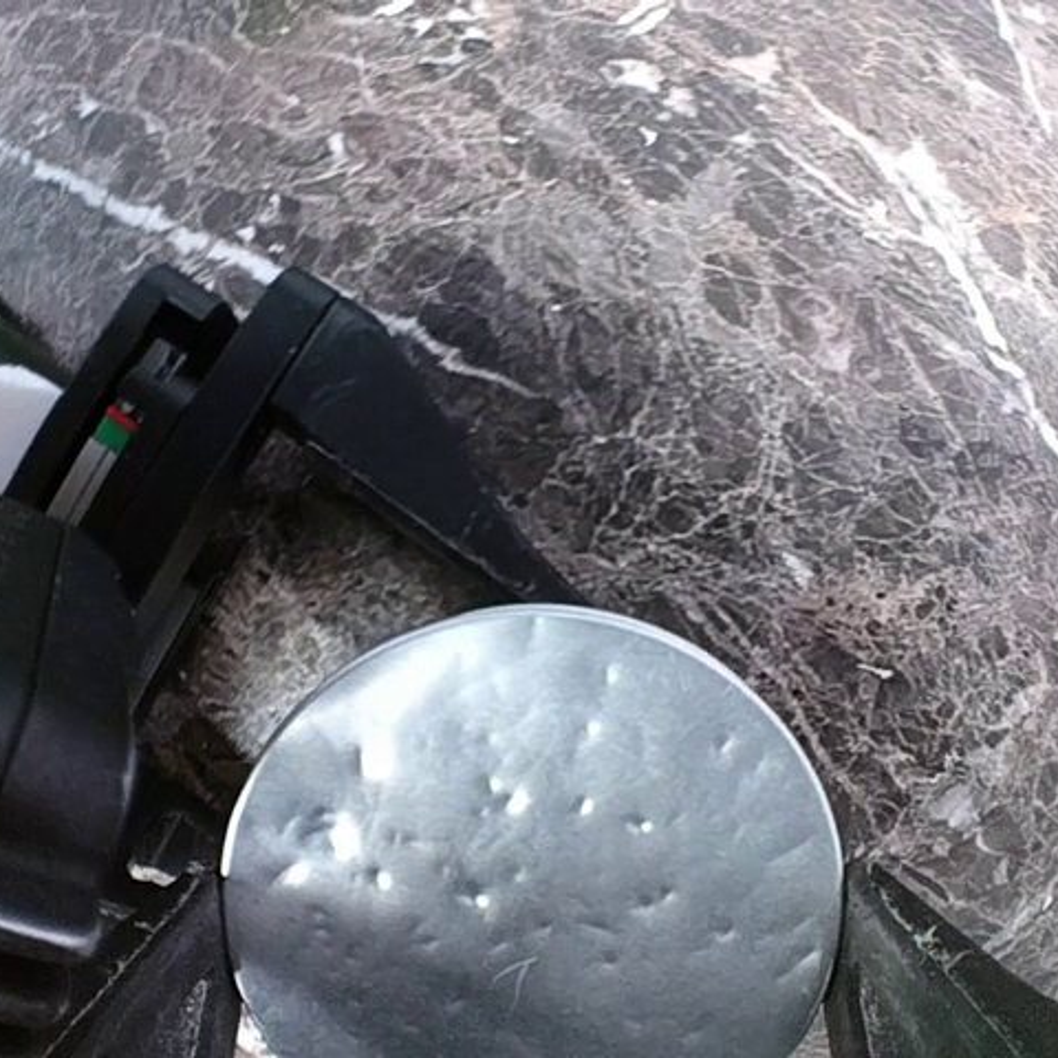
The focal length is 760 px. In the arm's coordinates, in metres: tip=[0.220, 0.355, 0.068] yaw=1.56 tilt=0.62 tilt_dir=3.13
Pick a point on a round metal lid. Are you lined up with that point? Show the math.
Round metal lid: pixel (532, 836)
Spot straight below the gripper: (530, 914)
Error right in the picture ≈ 0.001 m
Error up in the picture ≈ 0.013 m
Picture right, in the arm's axes = (cos(yaw), sin(yaw)) = (cos(1.56), sin(1.56)) = (0.011, 1.000)
Picture up, in the arm's axes = (-sin(yaw), cos(yaw)) = (-1.000, 0.011)
Move = error right * picture right + error up * picture up = 0.001 * (0.011, 1.000) + 0.013 * (-1.000, 0.011) = (-0.013, 0.001) m
Target = tip + move = (0.220, 0.355) + (-0.013, 0.001) = (0.207, 0.356) m
Distance to move = sqrt((-0.013)^2 + 0.001^2) = 0.013 m
Lined up (within 0.02 m)? 0.013 < 0.02, so yes
